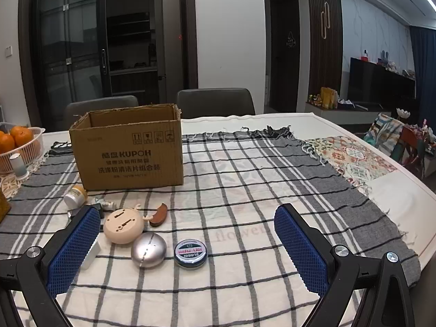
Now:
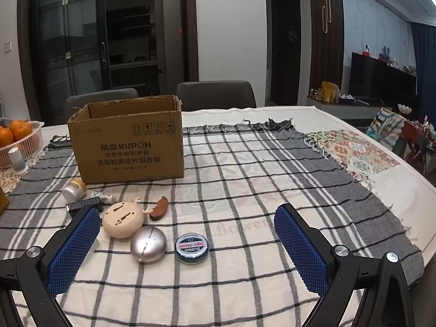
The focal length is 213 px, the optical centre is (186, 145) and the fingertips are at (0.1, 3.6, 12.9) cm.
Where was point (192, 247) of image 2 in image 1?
[191, 253]
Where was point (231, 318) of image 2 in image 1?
[228, 321]
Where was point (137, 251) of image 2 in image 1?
[138, 257]
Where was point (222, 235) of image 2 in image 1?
[220, 241]
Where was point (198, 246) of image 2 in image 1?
[197, 252]
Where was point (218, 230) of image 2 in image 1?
[216, 237]
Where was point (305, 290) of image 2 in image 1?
[304, 292]
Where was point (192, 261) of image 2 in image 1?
[191, 266]
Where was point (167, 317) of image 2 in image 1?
[166, 320]
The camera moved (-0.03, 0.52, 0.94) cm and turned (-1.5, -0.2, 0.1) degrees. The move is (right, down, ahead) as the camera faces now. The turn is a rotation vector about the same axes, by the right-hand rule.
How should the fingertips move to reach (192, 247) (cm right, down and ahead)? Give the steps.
In image 1: (191, 253)
Lens distortion: too large to triangulate
Depth by eye: about 27.2 cm
Right of the camera: about 0.9 cm
Down from the camera: about 14.3 cm
Offset = (right, down, depth) - fingertips = (0.9, 14.3, 27.2) - (0.1, 3.6, 12.9) = (0.8, 10.7, 14.3) cm
Would closing now pinch that exact spot? no
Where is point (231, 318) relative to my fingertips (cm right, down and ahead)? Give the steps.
In image 1: (228, 321)
Lens distortion: too large to triangulate
Depth by eye: about 18.5 cm
Right of the camera: about 5.3 cm
Down from the camera: about 20.4 cm
Offset = (right, down, depth) - fingertips = (5.3, 20.4, 18.5) - (0.1, 3.6, 12.9) = (5.2, 16.8, 5.6) cm
Would closing now pinch that exact spot? no
